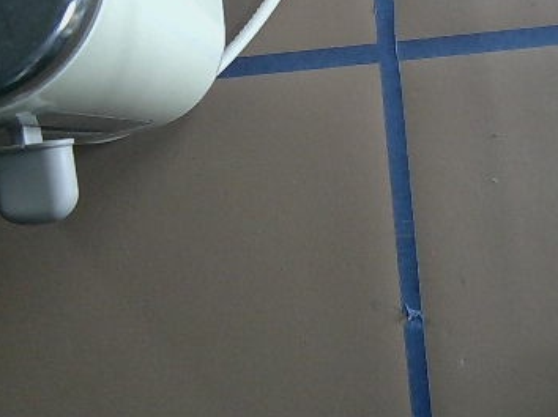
Q1. What's the range from the camera to the spot at pixel (494, 188)?
A1. 0.355 m

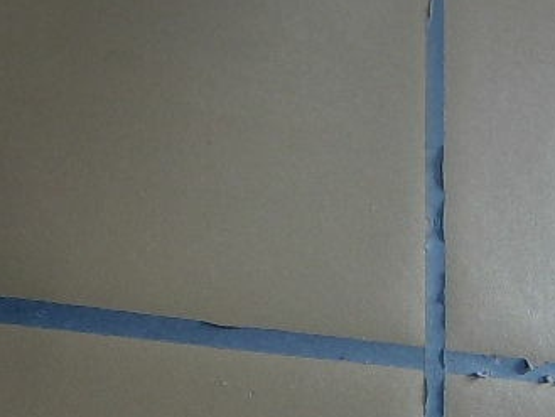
Q2. What's the range from the camera to the spot at pixel (302, 284)?
A2. 0.324 m

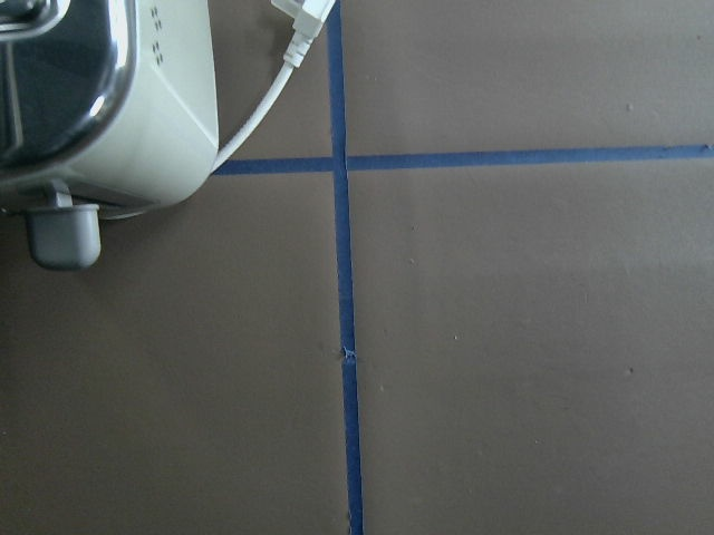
Q3. What's the range from the camera to the spot at pixel (399, 358)?
A3. 0.362 m

